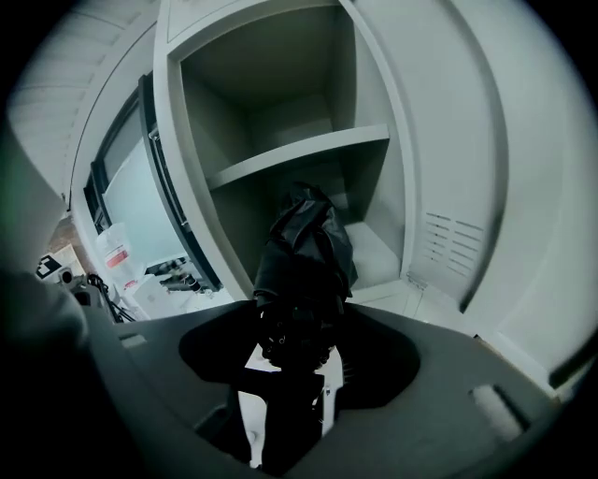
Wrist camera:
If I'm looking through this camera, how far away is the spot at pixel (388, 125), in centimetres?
14.2 centimetres
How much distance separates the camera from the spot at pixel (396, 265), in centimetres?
20.0 centimetres
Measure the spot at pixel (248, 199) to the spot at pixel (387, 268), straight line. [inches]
12.8 inches
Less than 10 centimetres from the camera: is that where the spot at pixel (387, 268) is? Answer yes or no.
no
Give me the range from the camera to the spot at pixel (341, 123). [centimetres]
32.5 centimetres
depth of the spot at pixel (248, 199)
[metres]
0.328 metres
